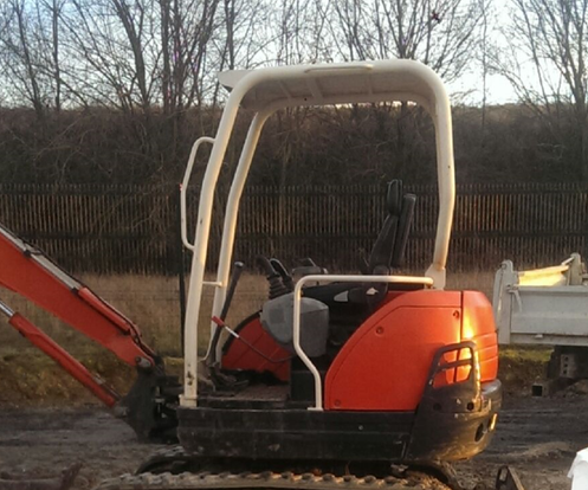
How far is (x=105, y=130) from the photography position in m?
16.6

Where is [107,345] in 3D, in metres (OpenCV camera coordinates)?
(-1.22, 0.65, 4.53)

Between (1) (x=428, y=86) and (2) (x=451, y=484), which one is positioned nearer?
(1) (x=428, y=86)

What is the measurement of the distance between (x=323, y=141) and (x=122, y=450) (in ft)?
40.1

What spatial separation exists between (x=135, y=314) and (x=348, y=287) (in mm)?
6062

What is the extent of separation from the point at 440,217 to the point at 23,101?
1686 centimetres

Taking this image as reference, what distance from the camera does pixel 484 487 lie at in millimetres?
5135

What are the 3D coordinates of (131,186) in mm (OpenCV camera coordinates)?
(-3056, -1104, 13106)

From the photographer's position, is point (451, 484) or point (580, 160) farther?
point (580, 160)

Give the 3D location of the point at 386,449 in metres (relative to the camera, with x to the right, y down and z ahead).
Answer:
(0.49, 1.08, 3.69)

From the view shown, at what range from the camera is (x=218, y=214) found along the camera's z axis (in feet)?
37.8

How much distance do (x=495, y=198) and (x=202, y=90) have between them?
7.48 m

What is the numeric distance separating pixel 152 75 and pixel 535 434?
41.9 ft

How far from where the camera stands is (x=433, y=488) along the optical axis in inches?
148

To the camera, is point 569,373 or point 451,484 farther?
point 569,373

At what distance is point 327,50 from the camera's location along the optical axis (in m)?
17.7

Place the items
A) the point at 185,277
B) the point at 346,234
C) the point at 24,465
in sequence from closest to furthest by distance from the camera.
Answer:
the point at 24,465 < the point at 185,277 < the point at 346,234

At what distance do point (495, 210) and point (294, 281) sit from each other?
27.9 feet

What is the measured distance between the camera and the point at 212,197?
12.2ft

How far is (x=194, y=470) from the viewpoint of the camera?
406 centimetres

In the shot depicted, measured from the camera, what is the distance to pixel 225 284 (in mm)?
4534

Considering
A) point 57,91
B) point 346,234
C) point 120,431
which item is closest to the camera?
point 120,431

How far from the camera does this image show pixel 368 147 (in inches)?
682
